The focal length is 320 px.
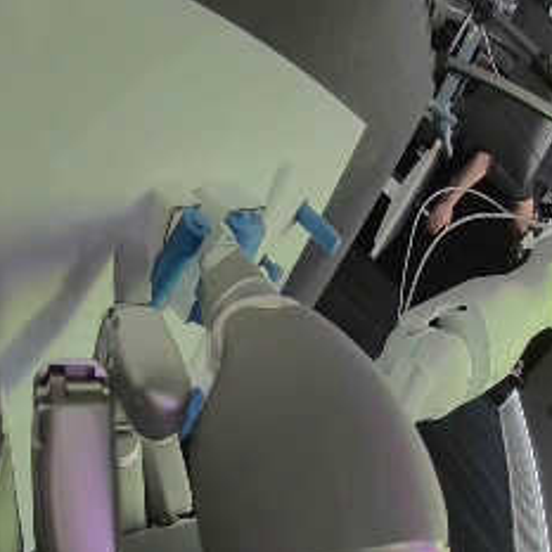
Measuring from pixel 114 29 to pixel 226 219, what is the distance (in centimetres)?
8.8

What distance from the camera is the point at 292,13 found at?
14.9cm

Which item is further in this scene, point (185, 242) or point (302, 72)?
point (302, 72)

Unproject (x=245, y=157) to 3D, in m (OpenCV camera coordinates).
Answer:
(-0.016, -0.054, 0.179)

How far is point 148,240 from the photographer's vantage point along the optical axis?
0.137m

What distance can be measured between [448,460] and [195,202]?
1.996m

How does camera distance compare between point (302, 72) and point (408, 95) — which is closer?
point (302, 72)

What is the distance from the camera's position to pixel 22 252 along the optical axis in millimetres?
85

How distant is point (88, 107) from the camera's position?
85 millimetres

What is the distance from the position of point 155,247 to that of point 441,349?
0.327 m

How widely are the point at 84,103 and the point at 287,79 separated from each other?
0.121 m

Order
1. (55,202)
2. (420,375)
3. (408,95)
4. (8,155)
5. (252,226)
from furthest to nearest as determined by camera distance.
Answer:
(408,95) → (420,375) → (252,226) → (55,202) → (8,155)

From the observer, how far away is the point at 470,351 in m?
0.349

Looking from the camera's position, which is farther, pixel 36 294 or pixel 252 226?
pixel 252 226

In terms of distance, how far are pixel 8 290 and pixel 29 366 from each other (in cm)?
4.1

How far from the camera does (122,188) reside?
4.48 inches

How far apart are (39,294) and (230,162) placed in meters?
0.111

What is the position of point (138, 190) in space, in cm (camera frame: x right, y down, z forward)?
(-5.5, -3.0, 12.2)

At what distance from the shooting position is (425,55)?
420 millimetres

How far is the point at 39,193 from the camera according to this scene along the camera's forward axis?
8.2 cm

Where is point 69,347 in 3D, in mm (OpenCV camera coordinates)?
(-98, 26, 129)

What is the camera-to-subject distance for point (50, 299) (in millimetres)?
106

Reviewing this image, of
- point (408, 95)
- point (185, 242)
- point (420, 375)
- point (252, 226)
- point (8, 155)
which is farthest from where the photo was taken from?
point (408, 95)
